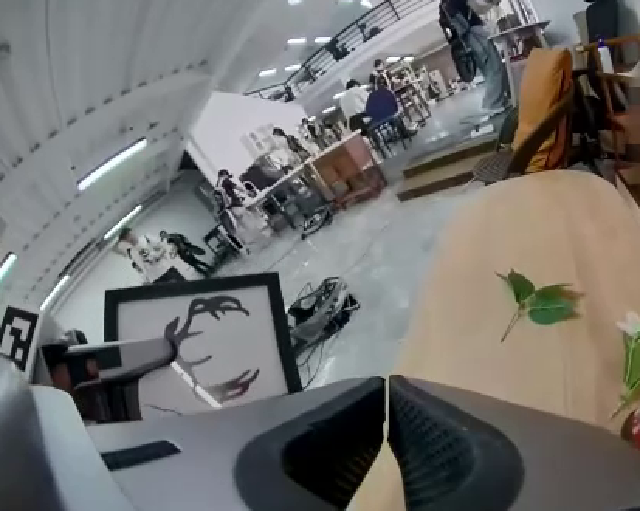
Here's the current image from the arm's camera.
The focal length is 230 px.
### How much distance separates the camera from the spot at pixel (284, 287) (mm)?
around 2448 millimetres

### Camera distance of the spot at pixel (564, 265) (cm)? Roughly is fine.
around 29 centimetres

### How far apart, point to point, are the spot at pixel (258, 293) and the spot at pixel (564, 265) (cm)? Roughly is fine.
around 53 centimetres

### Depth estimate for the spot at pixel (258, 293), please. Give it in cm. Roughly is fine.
around 28 centimetres

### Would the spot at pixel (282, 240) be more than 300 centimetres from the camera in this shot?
yes

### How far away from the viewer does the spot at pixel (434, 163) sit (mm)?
around 2037 millimetres

